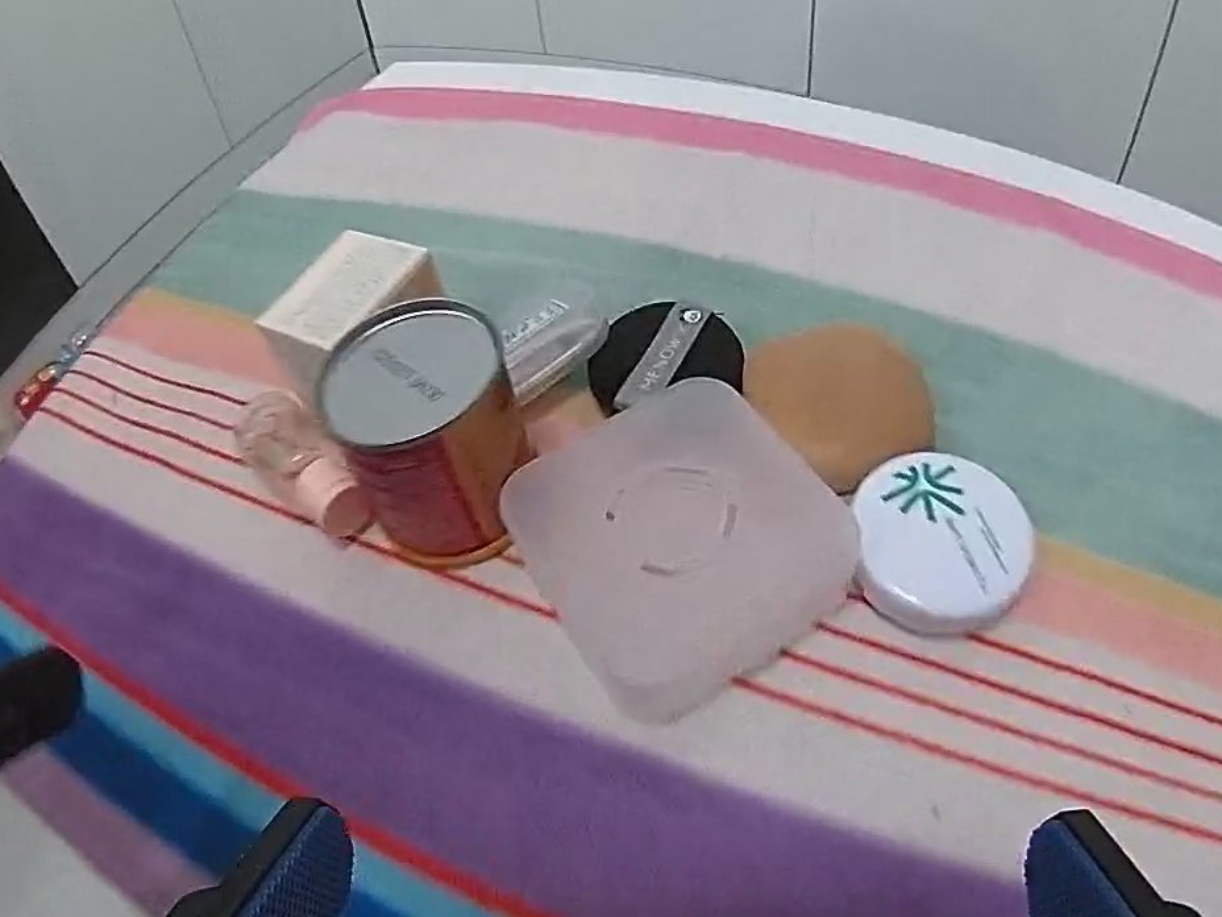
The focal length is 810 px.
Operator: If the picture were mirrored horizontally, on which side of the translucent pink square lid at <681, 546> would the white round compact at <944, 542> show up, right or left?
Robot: left
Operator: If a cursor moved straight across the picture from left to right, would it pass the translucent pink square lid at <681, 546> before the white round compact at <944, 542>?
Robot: yes
